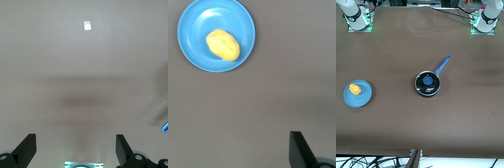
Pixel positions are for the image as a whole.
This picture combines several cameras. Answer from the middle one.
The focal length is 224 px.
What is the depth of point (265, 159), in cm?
65.1
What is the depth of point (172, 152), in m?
0.651
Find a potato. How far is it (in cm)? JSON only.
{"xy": [222, 44], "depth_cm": 54.9}
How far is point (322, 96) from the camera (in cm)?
62.1
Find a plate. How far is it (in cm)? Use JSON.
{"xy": [193, 25], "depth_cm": 58.9}
